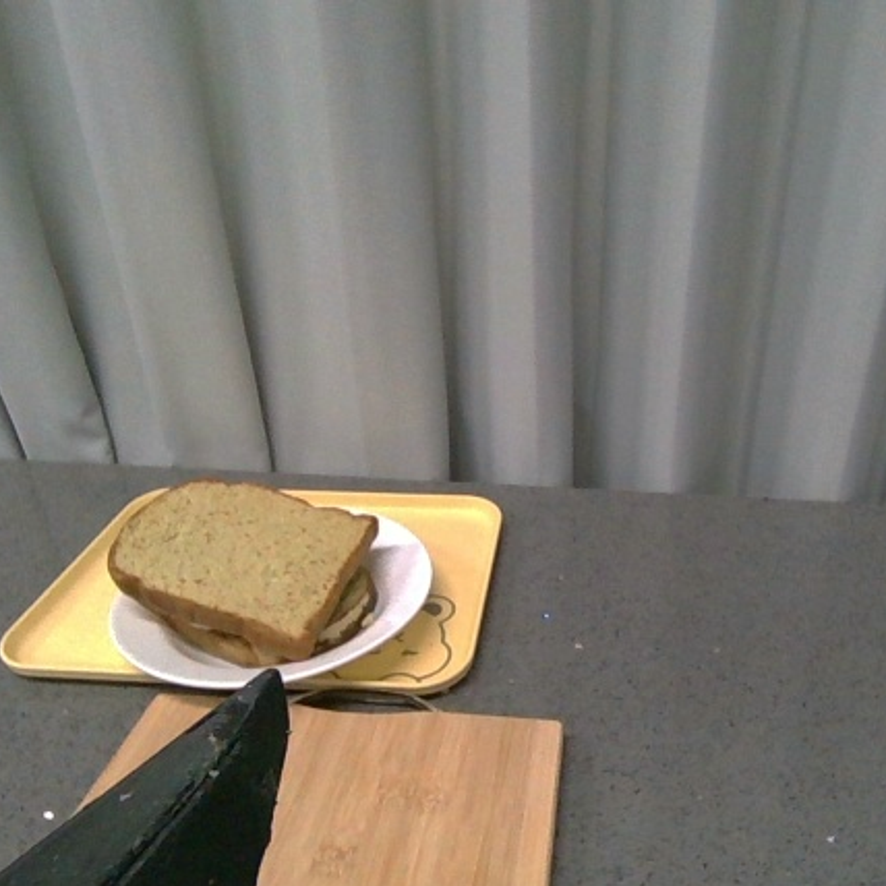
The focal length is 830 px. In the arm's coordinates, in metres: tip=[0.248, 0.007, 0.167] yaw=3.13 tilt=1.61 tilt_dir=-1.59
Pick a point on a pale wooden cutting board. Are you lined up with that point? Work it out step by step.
Pale wooden cutting board: at (404, 874)
Spot straight below the gripper: below the picture
Error right in the picture ≈ -0.078 m
Error up in the picture ≈ 0.176 m
Picture right, in the arm's axes = (cos(yaw), sin(yaw)) = (cos(3.13), sin(3.13)) = (-1.000, 0.012)
Picture up, in the arm's axes = (-sin(yaw), cos(yaw)) = (-0.012, -1.000)
Move = error right × picture right + error up × picture up = -0.078 × (-1.000, 0.012) + 0.176 × (-0.012, -1.000) = (0.076, -0.177) m
Goal = tip + move = (0.248, 0.007) + (0.076, -0.177) = (0.324, -0.170) m
Length of the move = √(0.076² + (-0.177)²) = 0.193 m
Lined up (within 0.02 m)? 0.193 ≥ 0.02, so no
